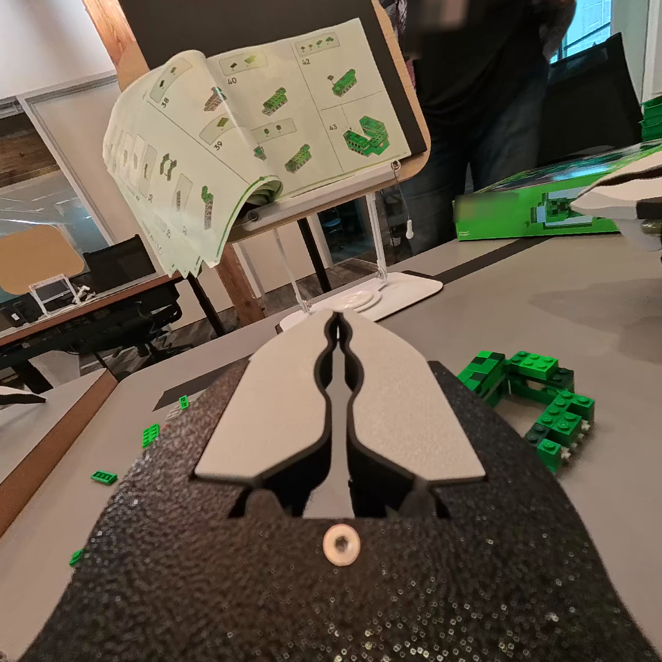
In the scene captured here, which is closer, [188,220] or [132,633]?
[132,633]

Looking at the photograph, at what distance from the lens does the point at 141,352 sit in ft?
7.224

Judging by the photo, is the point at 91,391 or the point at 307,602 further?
the point at 91,391

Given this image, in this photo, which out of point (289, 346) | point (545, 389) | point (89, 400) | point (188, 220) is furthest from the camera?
point (89, 400)

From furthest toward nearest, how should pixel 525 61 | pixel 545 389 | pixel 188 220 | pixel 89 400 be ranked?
pixel 525 61
pixel 89 400
pixel 188 220
pixel 545 389

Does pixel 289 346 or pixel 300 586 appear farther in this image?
pixel 289 346

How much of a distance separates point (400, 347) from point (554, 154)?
146.1 centimetres

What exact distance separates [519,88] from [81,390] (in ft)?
3.746

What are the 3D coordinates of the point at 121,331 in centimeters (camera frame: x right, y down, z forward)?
(-135.5, 0.6, 200.6)

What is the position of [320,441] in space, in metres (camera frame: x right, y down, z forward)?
(-0.002, 0.026, 0.071)

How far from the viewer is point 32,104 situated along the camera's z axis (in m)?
2.798

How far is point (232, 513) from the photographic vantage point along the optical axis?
2.28 inches

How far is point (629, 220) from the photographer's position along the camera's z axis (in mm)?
227

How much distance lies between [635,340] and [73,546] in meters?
0.433

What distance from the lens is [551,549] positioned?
5.1 cm

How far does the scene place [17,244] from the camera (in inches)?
54.56

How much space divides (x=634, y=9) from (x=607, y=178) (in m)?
4.638

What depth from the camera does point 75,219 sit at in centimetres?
316.0

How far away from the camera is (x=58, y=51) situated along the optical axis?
8.913 feet

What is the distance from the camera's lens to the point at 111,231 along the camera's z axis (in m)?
3.243

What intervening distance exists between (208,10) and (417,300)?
0.416 meters

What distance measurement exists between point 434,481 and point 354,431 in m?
0.020

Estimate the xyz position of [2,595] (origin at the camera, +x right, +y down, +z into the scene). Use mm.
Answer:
(-216, 175, 205)
